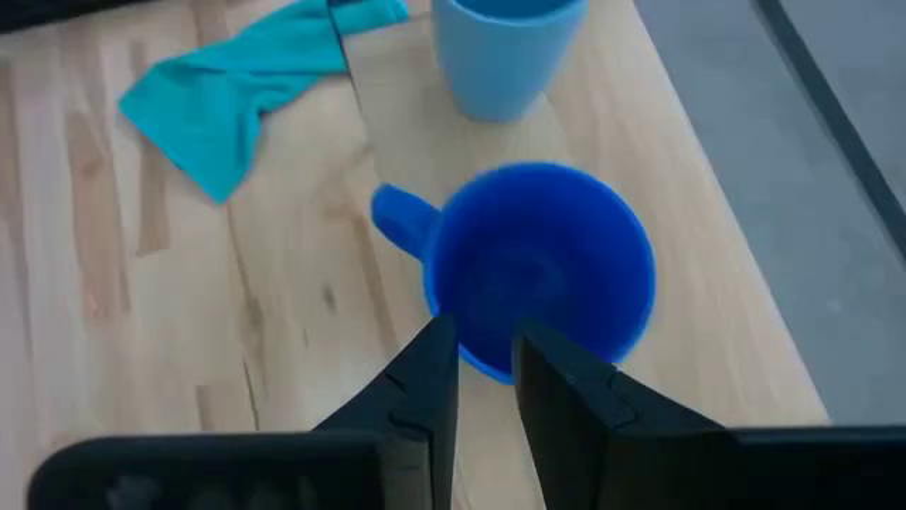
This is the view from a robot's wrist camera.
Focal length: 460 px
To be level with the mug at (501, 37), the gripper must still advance 12.2 cm.
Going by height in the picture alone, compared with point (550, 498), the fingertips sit higher.
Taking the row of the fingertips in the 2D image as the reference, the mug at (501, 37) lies above it.
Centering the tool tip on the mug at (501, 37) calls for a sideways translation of 1.1 cm to the right.
